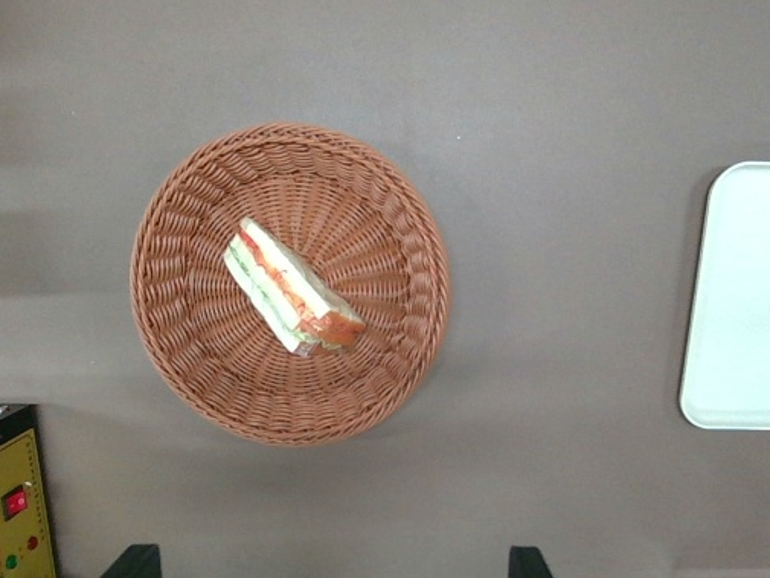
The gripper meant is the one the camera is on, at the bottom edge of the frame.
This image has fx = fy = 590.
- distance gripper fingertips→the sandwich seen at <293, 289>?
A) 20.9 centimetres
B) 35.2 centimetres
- B)
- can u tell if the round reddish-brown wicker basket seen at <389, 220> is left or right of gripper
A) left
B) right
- B)
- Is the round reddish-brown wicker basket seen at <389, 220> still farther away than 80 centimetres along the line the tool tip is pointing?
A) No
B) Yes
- A)
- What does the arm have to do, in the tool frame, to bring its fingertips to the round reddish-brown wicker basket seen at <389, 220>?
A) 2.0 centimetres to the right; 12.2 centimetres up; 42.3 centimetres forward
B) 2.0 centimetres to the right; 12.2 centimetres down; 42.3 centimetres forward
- A)
